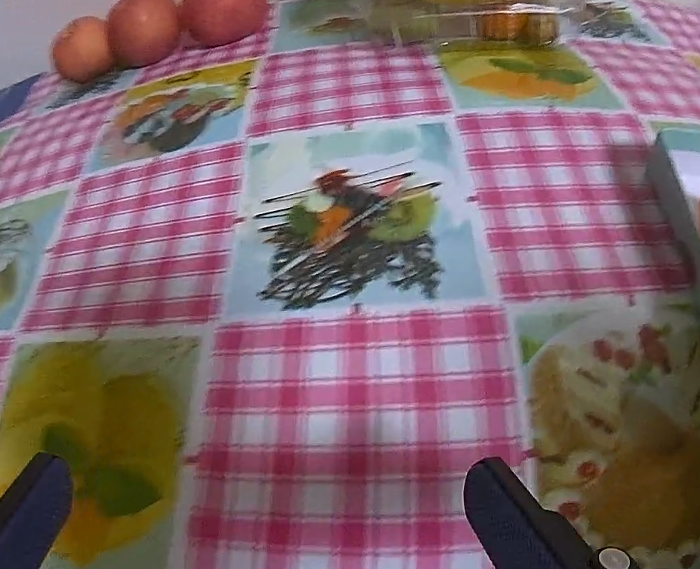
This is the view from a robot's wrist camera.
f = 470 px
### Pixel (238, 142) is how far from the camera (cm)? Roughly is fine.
27

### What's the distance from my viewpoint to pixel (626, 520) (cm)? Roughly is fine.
13

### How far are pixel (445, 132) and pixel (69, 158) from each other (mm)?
258

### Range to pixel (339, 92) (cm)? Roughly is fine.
28

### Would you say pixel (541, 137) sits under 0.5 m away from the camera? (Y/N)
Y

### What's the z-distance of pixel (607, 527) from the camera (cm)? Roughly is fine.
13

